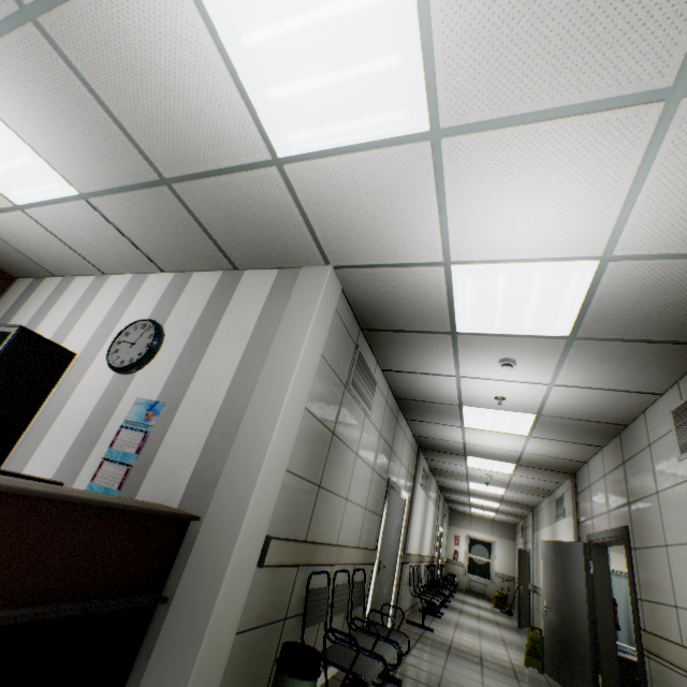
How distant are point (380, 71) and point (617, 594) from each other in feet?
31.9

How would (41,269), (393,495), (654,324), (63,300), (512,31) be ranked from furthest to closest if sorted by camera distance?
(393,495) → (41,269) → (63,300) → (654,324) → (512,31)

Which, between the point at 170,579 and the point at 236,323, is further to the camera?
the point at 236,323

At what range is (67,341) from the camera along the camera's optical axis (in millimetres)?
3721

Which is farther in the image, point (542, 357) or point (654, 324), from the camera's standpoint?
point (542, 357)

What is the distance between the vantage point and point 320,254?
9.56 feet

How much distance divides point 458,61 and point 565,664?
7.92 metres

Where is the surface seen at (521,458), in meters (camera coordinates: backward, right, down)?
(-6.65, 3.44, 2.23)

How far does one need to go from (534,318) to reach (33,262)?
5.80 m

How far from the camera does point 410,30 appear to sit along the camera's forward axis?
1.49 m

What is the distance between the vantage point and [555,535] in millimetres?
7945

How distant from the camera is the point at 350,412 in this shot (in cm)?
370

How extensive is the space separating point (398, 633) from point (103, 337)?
456 centimetres

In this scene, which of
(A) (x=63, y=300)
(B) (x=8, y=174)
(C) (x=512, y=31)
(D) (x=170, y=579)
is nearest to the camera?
(C) (x=512, y=31)

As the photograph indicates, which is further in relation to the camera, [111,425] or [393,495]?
[393,495]

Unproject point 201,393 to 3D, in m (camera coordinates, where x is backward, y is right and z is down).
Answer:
(-2.75, -1.14, 0.40)

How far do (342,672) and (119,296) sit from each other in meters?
4.79

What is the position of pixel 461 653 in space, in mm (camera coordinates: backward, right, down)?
(-5734, 1962, 5170)

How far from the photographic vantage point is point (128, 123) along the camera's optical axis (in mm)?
2248

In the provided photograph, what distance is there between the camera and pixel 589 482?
5691 millimetres

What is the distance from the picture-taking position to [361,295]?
3.28 meters

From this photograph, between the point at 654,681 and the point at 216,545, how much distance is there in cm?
454

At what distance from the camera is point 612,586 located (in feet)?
22.6
